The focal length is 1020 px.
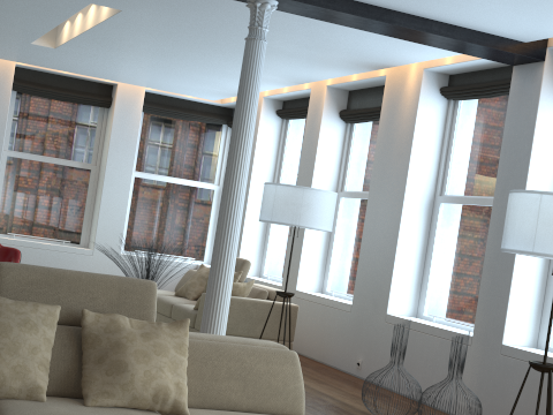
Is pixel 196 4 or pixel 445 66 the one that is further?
pixel 445 66

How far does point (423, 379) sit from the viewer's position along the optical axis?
29.3 feet

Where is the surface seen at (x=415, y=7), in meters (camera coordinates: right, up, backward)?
(0.98, 1.42, -7.36)

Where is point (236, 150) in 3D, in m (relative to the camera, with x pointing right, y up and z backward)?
(-0.28, 0.40, -7.24)

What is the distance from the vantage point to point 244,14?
8388 millimetres

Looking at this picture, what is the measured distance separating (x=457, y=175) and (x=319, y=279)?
2617mm

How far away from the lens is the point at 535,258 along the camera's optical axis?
811 cm

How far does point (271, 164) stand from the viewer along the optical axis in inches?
526

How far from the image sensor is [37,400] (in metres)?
4.32

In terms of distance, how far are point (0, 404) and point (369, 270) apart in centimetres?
624

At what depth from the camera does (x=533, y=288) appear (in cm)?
812

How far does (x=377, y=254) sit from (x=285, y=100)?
154 inches

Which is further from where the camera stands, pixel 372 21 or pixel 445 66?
pixel 445 66

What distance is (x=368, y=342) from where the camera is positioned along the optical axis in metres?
9.89

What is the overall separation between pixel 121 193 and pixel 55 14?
4.87 m

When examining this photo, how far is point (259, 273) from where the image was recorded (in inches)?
526

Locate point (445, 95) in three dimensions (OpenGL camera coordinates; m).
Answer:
(1.58, 1.05, -9.75)

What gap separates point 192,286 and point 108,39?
2887mm

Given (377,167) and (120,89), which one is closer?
(377,167)

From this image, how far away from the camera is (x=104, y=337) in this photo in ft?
15.1

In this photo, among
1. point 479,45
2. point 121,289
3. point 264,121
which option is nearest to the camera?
point 121,289

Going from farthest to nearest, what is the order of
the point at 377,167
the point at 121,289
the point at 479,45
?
the point at 377,167, the point at 479,45, the point at 121,289

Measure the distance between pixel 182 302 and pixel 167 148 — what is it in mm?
4298
